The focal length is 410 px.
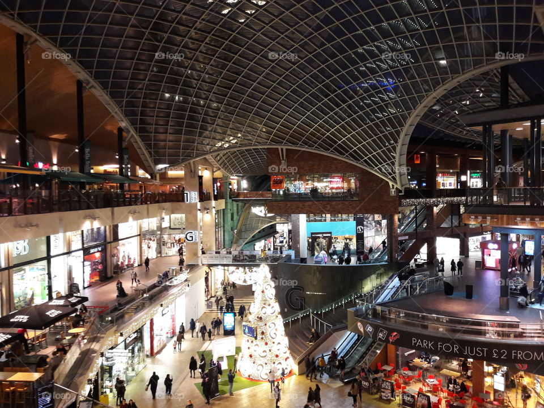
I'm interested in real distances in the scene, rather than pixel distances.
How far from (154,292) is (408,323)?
17202mm

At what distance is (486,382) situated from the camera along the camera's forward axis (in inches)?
904

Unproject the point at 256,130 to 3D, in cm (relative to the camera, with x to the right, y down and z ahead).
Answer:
(-156, -764, 4241)

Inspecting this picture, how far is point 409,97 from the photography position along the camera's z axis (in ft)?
107

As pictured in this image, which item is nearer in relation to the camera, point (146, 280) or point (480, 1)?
point (480, 1)

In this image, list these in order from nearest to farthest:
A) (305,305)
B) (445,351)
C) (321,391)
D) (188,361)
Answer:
(445,351), (321,391), (188,361), (305,305)

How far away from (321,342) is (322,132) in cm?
2075

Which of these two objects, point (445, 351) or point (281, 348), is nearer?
point (445, 351)

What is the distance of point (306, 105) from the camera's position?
38.4m

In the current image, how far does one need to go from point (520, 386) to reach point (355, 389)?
9.26 metres

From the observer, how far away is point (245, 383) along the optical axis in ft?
87.8

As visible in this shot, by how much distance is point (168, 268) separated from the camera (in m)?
39.5

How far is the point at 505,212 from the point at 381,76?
14261 mm

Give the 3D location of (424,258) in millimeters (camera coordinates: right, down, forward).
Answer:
(18640, 6699, 49906)

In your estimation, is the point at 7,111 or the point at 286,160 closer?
the point at 7,111

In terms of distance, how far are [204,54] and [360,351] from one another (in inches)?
1008

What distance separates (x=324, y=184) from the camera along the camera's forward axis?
42562mm

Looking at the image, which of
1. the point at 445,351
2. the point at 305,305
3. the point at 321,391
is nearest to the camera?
the point at 445,351

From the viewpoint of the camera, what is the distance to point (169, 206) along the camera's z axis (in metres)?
42.9

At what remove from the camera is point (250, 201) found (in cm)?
6144

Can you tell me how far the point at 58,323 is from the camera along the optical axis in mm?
20359

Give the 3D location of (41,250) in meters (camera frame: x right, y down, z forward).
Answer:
(-15.35, 3.11, 27.08)

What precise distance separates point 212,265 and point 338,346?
59.7 feet
